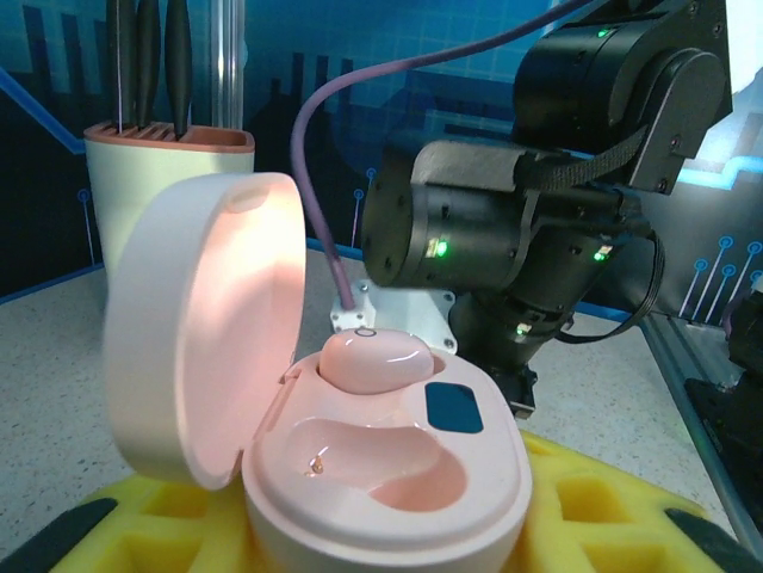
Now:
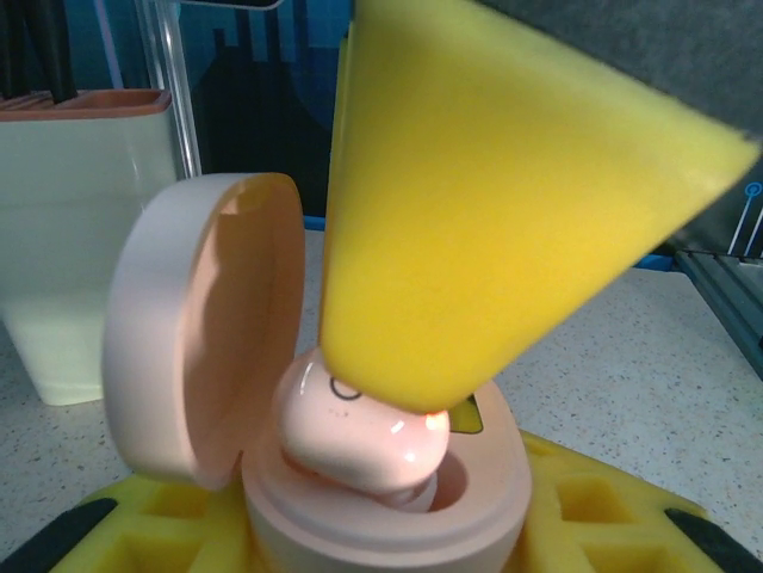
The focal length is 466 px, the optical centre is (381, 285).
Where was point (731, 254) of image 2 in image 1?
[681, 317]
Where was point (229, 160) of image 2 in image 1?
hidden
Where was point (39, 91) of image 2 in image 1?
[165, 123]
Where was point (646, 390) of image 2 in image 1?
[588, 406]
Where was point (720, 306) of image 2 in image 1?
[662, 354]
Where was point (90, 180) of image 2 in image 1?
hidden
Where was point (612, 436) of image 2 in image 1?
[555, 432]
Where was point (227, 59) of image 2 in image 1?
[279, 103]
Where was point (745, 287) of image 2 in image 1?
[686, 343]
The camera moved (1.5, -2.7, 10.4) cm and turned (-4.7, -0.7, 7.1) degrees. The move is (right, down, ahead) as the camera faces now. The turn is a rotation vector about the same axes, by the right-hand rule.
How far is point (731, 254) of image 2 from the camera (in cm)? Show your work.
Same point in image 1: (681, 317)
Lens distortion: small
With the camera's turn undone = (681, 317) rotated by (4.7, 0.7, -7.1) degrees = (689, 241)
Shift in x = 689 - 731 = -42 px
Pixels from centre = 689 - 381 = 308 px
Depth = (focal length * move right - pixels from centre * move ahead) / shift = (466 * 1.5 - 308 * 10.4) / (-42) = (699 - 3203.2) / (-42) = -2504.2 / (-42) = 59.6 cm
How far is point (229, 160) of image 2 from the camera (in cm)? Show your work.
Same point in image 1: hidden, so can't triangulate
Estimated depth: about 73.3 cm
